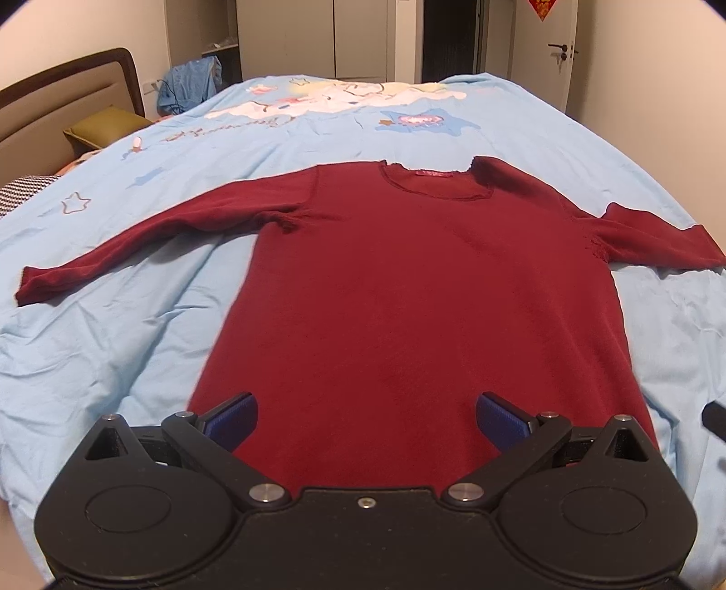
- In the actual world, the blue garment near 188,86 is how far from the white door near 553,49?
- 2643 mm
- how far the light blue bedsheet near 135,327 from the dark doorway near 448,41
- 4465 mm
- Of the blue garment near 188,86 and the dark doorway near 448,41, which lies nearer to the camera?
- the blue garment
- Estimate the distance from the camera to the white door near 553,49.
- 1534 mm
